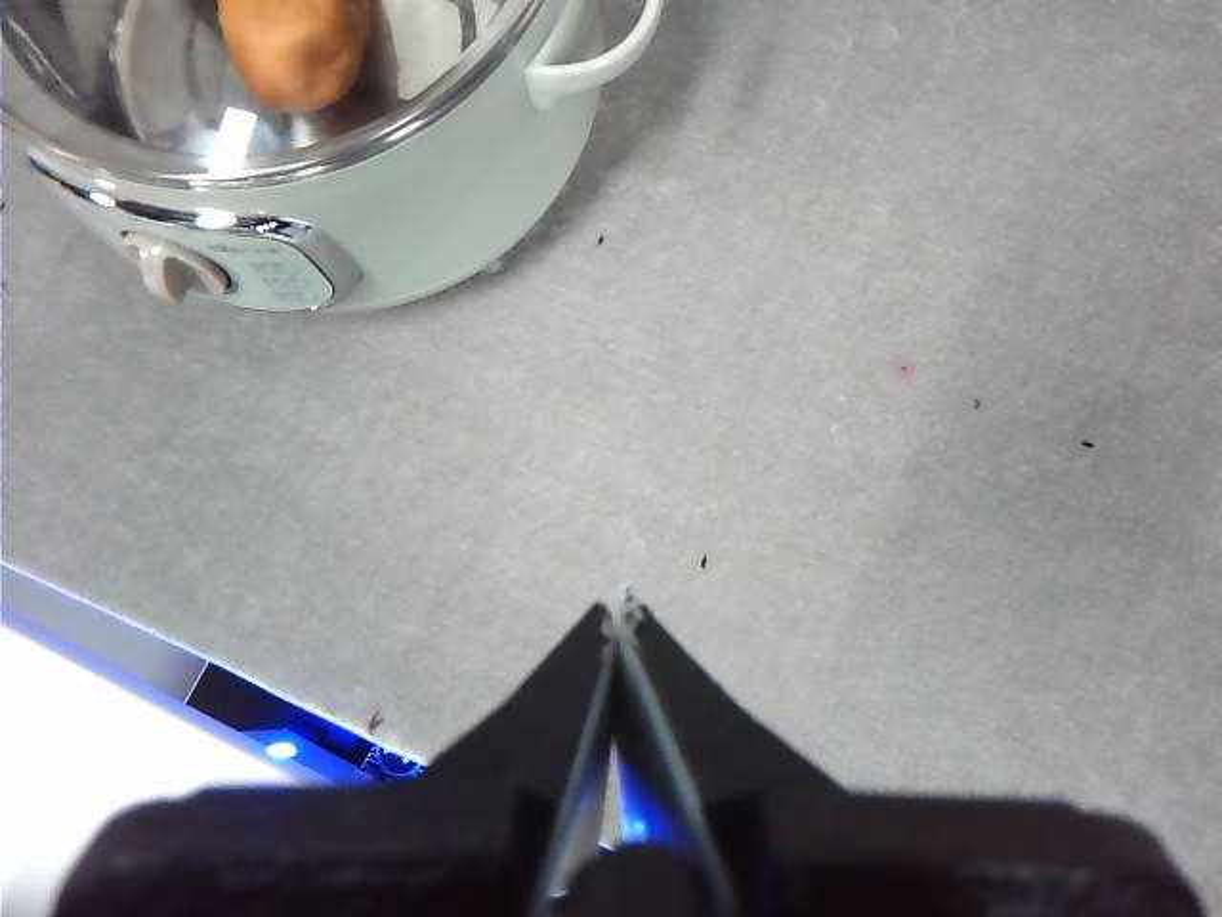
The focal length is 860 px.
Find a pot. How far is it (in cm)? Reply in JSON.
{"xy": [371, 201], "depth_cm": 31.2}
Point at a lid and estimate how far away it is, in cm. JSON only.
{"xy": [128, 86], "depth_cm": 36.4}
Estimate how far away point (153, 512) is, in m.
0.41
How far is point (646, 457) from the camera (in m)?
0.41
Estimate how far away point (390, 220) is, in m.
0.33
